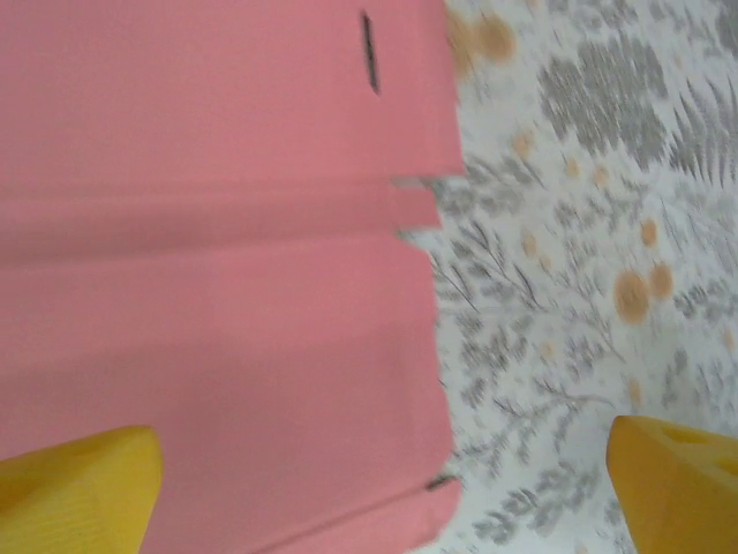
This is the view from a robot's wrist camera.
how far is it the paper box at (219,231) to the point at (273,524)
130 millimeters.

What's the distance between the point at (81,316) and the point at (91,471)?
114 millimeters.

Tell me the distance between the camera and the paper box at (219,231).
193 millimeters.

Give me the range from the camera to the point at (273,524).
195 millimeters.

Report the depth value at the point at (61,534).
68 millimeters.

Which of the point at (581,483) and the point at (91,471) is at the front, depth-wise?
The point at (91,471).

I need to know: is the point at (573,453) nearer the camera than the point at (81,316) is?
No.

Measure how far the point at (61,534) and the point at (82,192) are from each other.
141 millimeters.

